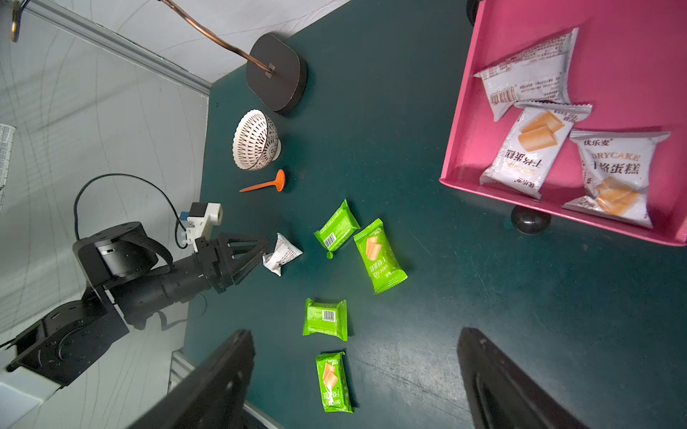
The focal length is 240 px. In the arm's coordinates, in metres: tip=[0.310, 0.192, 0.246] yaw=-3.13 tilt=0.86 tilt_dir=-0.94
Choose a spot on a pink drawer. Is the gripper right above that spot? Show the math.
Pink drawer: pixel (520, 44)
Where the gripper would land: (461, 291)
Error right in the image ≈ 0.081 m
Error up in the image ≈ 0.216 m
Image right, in the arm's axes = (cos(yaw), sin(yaw)) = (cos(-3.13), sin(-3.13)) = (-1.000, -0.012)
Image up, in the arm's axes = (-sin(yaw), cos(yaw)) = (0.012, -1.000)
Move = error right * image right + error up * image up = 0.081 * (-1.000, -0.012) + 0.216 * (0.012, -1.000) = (-0.078, -0.217) m
Target = tip + move = (0.310, 0.192) + (-0.078, -0.217) = (0.232, -0.025) m
Distance to move = sqrt((-0.078)^2 + (-0.217)^2) = 0.231 m
Lined up (within 0.02 m)? 0.231 >= 0.02, so no
